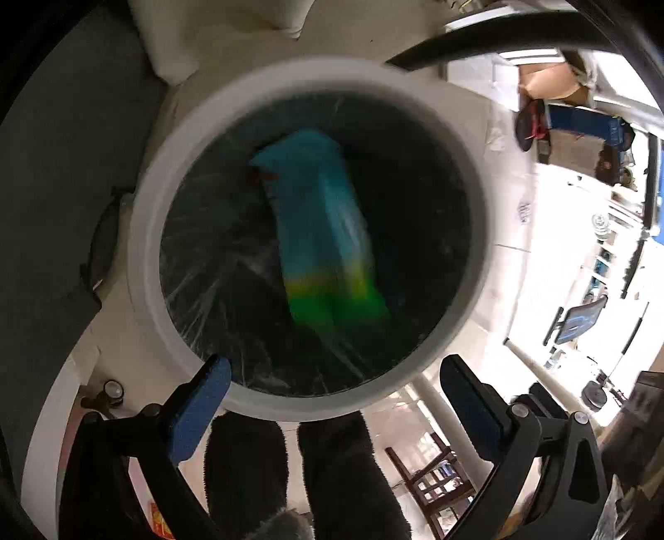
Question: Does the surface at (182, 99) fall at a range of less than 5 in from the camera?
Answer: No

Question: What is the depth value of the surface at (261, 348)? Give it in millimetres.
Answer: 221 mm

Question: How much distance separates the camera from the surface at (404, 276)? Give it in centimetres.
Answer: 26.8 cm

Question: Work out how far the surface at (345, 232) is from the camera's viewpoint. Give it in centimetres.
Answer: 22.8 cm

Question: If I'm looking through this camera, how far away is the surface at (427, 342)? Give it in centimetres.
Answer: 22.4 cm

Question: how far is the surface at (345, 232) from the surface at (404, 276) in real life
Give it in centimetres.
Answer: 8.6 cm

